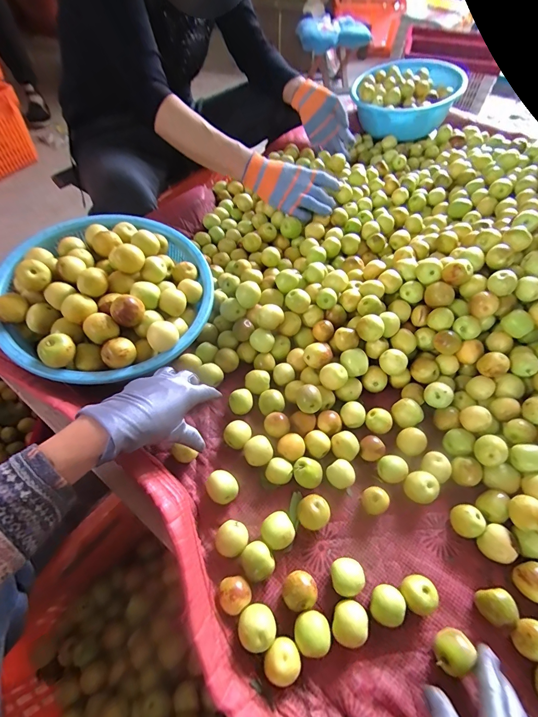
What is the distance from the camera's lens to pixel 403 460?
41.0 centimetres

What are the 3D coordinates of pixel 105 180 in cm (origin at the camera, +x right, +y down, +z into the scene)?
(-32.9, -35.9, 67.9)

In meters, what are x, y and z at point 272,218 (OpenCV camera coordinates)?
(0.006, -0.265, 0.638)

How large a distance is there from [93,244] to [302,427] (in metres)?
0.384

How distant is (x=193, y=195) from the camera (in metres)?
0.659

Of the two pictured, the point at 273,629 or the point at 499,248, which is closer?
the point at 273,629

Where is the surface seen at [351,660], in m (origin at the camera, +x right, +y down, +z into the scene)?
(0.078, 0.285, 0.317)

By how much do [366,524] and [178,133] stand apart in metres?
0.684

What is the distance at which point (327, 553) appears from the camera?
0.366 m

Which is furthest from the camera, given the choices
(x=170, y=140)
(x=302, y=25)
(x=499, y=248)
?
(x=302, y=25)

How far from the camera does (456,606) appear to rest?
34.1cm

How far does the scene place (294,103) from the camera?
2.438 feet

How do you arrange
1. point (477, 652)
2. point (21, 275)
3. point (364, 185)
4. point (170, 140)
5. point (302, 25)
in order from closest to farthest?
point (477, 652) < point (21, 275) < point (170, 140) < point (364, 185) < point (302, 25)

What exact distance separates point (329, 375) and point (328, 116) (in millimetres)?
646

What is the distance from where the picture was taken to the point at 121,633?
0.498m

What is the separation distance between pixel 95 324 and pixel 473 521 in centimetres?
47.2

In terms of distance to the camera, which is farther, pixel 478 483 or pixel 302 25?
pixel 302 25

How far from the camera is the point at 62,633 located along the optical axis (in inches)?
18.92

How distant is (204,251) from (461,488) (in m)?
0.539

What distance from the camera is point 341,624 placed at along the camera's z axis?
1.023ft

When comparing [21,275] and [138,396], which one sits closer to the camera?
[138,396]

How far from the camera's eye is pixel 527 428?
400 millimetres

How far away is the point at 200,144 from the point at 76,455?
56.8 cm
